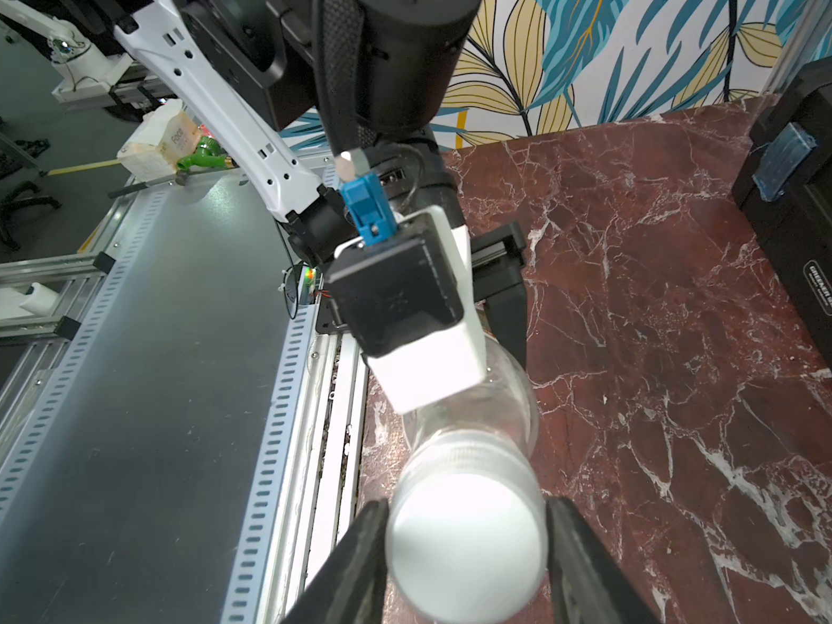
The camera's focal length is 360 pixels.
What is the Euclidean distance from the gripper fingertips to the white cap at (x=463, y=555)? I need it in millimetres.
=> 15 millimetres
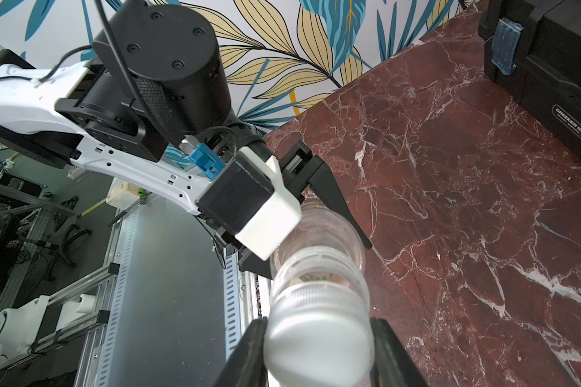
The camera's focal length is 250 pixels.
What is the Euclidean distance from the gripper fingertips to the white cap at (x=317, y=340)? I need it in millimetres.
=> 18 millimetres
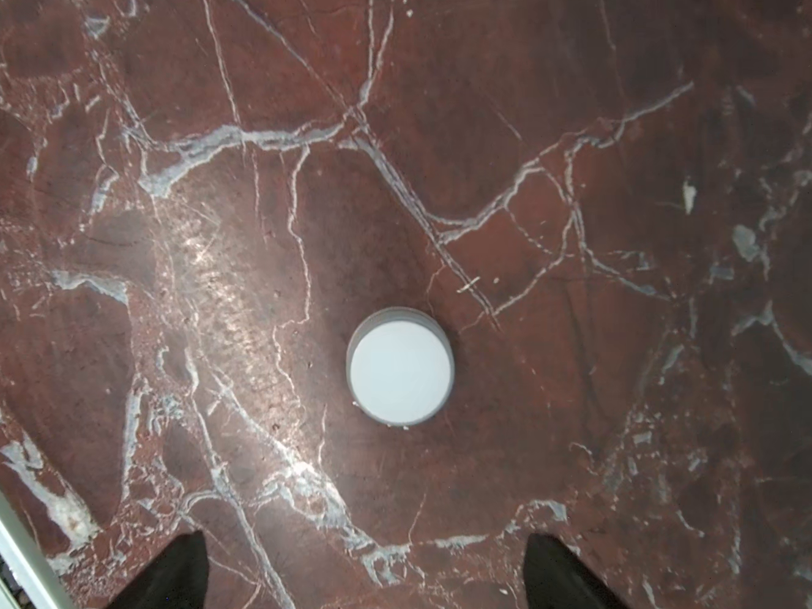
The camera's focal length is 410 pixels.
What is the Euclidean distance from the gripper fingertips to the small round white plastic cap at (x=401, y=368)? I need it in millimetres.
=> 66 millimetres
